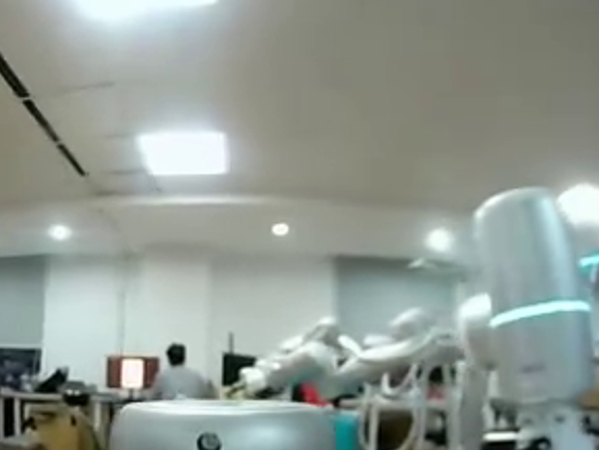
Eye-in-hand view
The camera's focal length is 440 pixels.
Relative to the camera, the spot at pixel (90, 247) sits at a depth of 4.64m.
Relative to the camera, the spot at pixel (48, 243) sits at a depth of 4.40m.
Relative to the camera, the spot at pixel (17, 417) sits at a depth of 3.78m.
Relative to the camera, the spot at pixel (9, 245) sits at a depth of 4.32m.
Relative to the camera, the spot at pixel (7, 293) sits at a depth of 4.35m.
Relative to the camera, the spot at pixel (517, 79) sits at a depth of 2.28m.
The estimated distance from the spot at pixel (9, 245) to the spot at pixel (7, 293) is 0.59m.
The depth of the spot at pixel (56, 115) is 2.46m.
